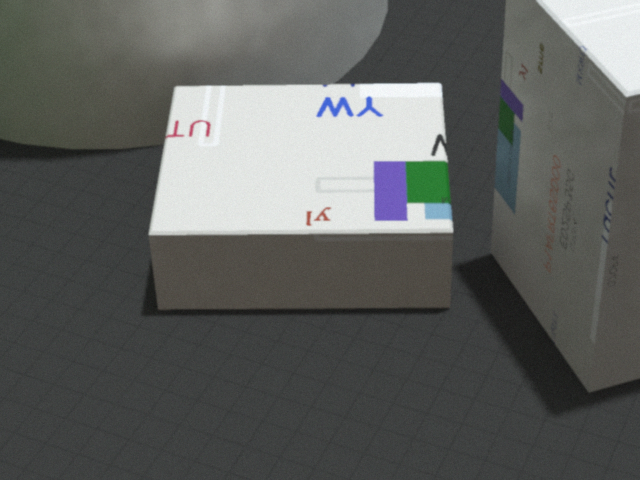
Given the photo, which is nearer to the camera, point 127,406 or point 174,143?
point 127,406

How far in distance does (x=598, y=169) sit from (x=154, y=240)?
12.6 cm

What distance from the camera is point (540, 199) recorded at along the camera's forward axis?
39.3 cm

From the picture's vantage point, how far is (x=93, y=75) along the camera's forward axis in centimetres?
46.7

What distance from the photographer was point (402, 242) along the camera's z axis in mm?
404

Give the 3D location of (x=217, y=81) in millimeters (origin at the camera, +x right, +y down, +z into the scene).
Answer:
(-33, -52, 477)

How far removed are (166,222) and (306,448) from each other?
0.076 m

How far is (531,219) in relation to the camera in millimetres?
402

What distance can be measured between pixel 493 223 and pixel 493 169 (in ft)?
0.148

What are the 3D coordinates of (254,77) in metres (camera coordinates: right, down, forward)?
(-0.022, -0.054, 0.484)

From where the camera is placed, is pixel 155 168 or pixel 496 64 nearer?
pixel 155 168

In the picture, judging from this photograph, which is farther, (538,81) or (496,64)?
(496,64)

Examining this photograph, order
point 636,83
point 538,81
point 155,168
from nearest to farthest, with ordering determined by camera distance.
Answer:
point 636,83 < point 538,81 < point 155,168

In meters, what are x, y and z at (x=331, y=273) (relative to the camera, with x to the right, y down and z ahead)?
(0.003, 0.009, 0.412)

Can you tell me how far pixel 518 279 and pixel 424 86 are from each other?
0.073 m

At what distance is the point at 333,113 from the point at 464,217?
2.04 inches

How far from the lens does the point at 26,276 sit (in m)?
0.436

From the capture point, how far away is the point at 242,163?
1.404 ft

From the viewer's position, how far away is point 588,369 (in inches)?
15.28

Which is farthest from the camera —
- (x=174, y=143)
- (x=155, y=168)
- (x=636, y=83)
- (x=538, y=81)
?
(x=155, y=168)

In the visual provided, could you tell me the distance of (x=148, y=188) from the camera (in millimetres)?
468

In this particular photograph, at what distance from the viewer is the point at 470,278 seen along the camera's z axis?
16.93 inches

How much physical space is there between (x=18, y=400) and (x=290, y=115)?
120mm
